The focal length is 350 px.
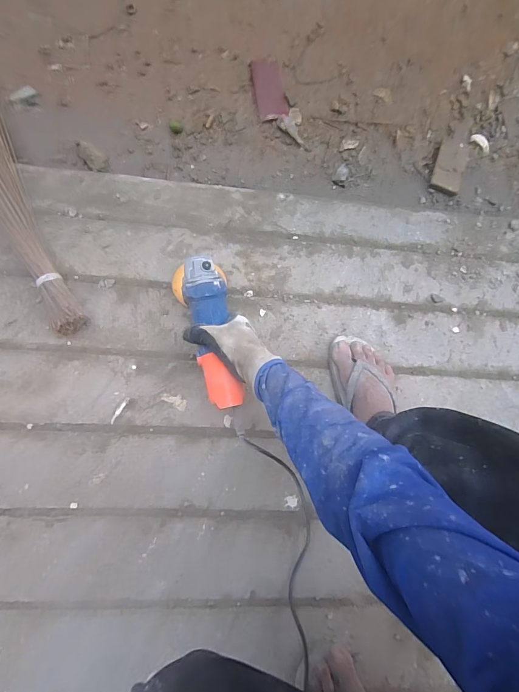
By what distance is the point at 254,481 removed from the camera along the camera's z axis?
58.4 centimetres

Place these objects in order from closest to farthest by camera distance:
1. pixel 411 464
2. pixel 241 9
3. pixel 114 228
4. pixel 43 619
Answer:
pixel 411 464
pixel 43 619
pixel 114 228
pixel 241 9

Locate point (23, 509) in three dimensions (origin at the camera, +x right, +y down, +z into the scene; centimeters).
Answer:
(-35.0, 24.2, 52.5)

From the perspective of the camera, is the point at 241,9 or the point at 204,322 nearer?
the point at 204,322

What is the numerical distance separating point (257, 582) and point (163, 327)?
437 mm

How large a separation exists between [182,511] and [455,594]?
1.434 ft

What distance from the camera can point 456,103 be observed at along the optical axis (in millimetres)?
776

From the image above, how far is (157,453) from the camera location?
0.573m

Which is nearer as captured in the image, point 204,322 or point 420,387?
point 204,322

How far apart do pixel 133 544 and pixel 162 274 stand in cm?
44.0

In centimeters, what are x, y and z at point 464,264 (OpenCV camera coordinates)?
(41.9, -16.7, 72.6)

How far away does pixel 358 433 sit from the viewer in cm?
35.6

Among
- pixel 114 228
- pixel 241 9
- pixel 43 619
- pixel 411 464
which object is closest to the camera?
pixel 411 464

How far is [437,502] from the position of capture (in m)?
0.282

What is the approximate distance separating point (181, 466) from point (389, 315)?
46.6 cm

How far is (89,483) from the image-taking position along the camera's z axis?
544 millimetres

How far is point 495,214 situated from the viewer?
77.3 cm

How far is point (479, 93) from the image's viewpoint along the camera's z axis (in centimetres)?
77.9

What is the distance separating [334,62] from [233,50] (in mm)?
212

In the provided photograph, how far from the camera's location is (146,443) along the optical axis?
0.575 m

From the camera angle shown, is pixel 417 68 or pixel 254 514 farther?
pixel 417 68

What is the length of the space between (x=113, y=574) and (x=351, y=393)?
45.0 cm

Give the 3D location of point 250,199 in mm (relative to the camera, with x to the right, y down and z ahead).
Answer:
(-17, -289, 701)
